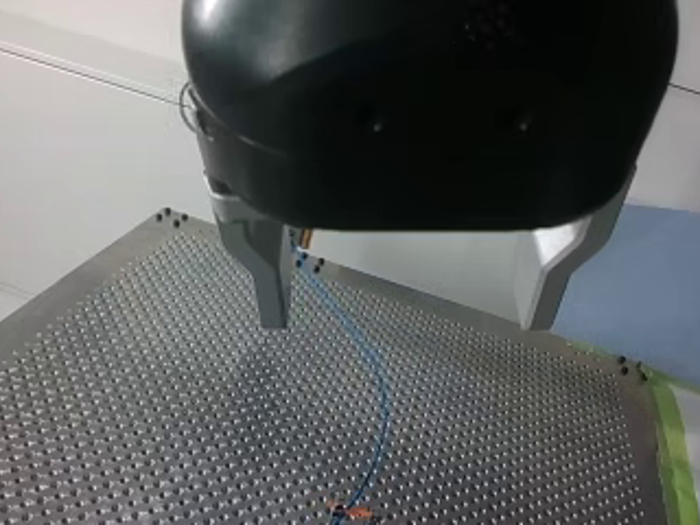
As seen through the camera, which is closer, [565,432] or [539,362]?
[565,432]

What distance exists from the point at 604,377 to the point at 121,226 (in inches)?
48.64

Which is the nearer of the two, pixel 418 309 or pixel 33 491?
pixel 33 491

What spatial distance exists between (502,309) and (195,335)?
848mm

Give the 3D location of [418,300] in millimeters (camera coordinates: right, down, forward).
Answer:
(109, 61, 1046)

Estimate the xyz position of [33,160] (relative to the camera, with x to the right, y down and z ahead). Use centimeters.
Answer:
(-79.4, -25.5, 169.2)

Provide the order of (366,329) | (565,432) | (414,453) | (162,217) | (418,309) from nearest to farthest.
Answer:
(414,453), (565,432), (366,329), (418,309), (162,217)

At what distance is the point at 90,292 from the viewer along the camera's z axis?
2.836ft

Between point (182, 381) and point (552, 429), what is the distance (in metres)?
0.46

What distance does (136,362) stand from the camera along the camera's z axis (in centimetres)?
76.8

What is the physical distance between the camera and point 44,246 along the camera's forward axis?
1.80 meters

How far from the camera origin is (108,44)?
5.645 feet

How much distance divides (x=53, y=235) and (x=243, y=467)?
1.33m

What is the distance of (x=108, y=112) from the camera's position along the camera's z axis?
1.58 meters

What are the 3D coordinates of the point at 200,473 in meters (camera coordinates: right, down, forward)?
(-0.146, 0.206, 0.646)

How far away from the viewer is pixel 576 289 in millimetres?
1238

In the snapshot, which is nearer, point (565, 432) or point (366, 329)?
point (565, 432)

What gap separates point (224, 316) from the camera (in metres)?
0.89

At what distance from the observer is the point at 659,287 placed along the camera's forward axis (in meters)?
1.24

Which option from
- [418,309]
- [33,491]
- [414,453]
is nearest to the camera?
[33,491]

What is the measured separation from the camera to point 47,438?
25.22 inches

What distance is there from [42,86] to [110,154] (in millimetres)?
215

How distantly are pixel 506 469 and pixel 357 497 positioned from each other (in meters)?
0.20
